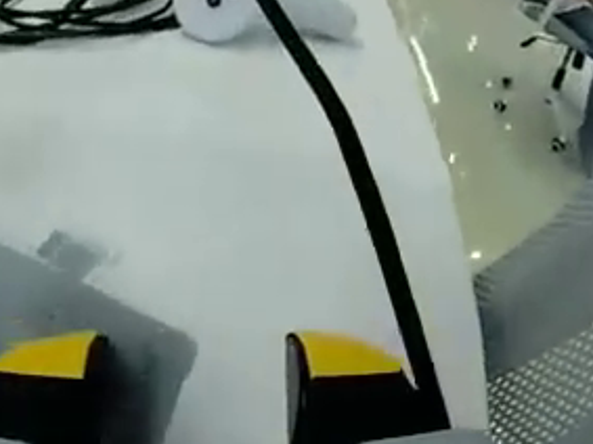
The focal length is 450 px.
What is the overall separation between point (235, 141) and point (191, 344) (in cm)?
11.1

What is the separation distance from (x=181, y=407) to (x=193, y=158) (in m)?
0.117

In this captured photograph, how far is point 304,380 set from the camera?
0.098 metres

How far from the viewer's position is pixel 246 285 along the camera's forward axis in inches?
6.30

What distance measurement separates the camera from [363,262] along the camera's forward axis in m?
0.178

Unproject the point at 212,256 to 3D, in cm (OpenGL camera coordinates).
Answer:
(-3.1, -1.3, -16.5)

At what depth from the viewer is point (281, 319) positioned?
0.153m

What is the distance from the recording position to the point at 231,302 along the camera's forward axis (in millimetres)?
154

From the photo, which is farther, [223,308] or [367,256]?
[367,256]

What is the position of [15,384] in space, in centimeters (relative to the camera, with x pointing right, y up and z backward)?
(-5.9, -4.0, -8.0)

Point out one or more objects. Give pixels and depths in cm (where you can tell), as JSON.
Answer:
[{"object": "white table", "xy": [191, 149], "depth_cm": 20.4}, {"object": "black cable", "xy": [338, 128]}]

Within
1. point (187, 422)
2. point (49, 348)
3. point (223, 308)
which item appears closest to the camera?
point (49, 348)

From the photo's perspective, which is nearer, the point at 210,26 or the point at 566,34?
the point at 210,26

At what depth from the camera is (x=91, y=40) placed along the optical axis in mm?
262

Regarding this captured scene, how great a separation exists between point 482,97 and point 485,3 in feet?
6.057

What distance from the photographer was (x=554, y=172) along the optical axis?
1783 mm

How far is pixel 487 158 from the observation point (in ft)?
5.780

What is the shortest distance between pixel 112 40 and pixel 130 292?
20.3 centimetres
